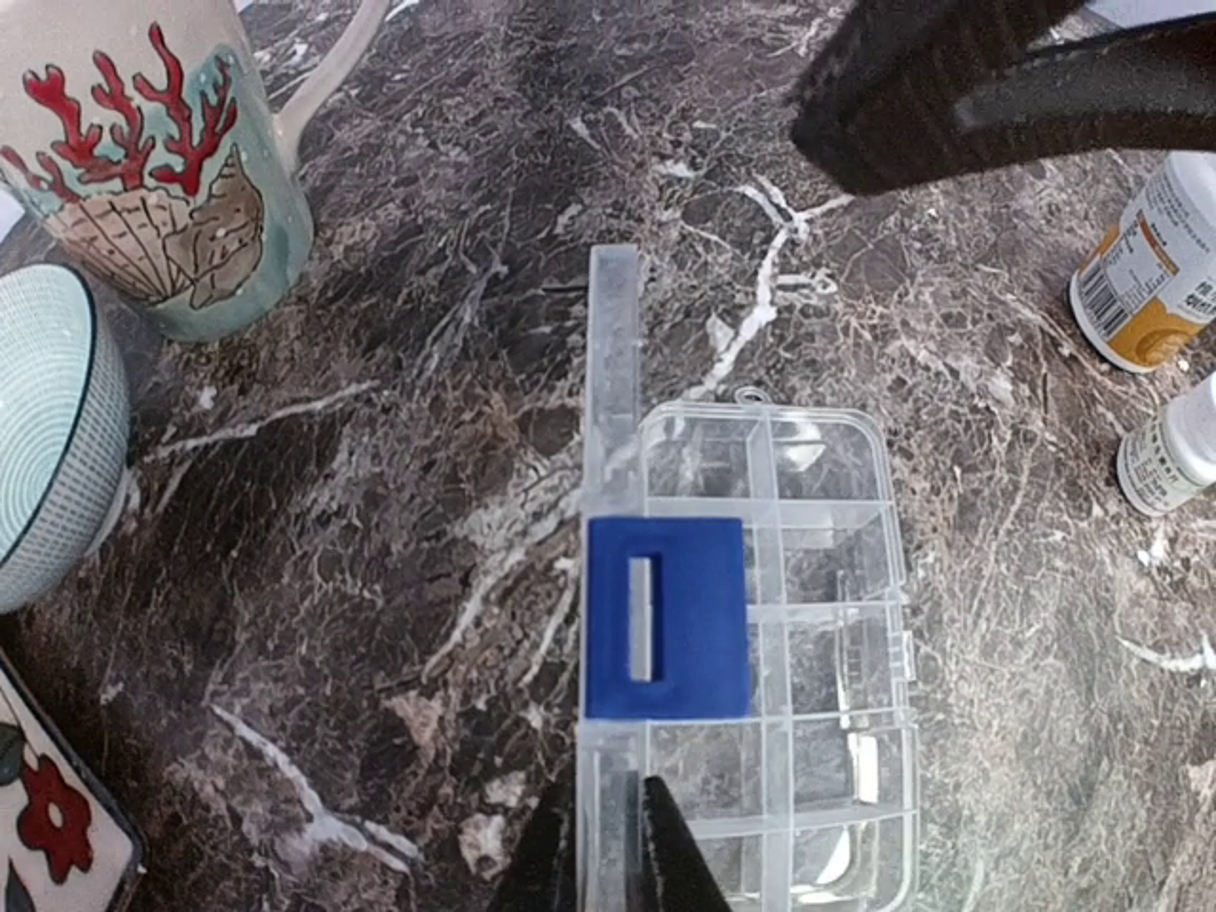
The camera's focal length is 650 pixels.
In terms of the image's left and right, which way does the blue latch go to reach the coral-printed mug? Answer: left
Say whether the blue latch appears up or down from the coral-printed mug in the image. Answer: down
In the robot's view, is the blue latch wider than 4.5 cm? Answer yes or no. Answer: no
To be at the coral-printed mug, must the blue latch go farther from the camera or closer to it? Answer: farther
